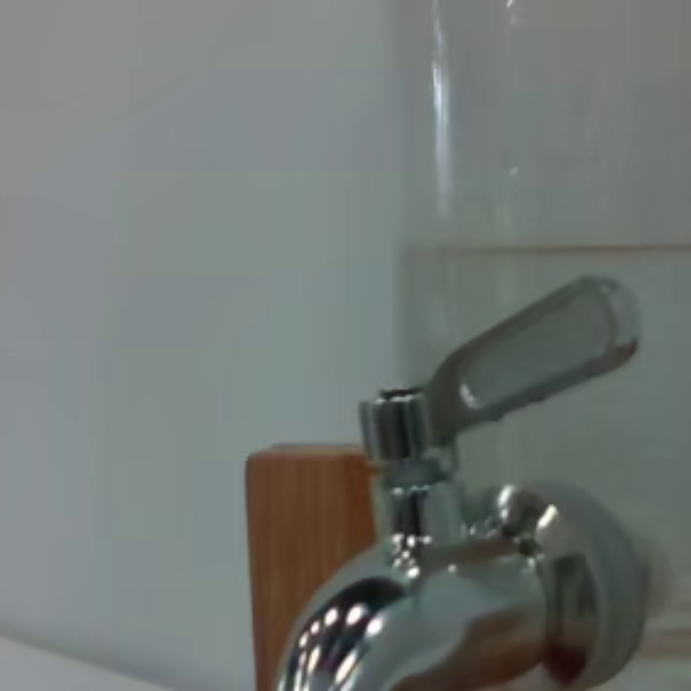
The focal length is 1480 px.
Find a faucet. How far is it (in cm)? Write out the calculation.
Position in the image: (518, 579)
Edges: (376, 516), (645, 600)
Apparent span = √((645 - 376)² + (600 - 516)²) = 282 px
True span ≈ 4.2 cm
Distance from the camera = focal length × true span / apparent span = 1480 × 4.2 / 282 = 22.0 cm
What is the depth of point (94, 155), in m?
0.595
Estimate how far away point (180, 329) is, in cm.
58.0
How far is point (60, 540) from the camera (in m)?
0.662
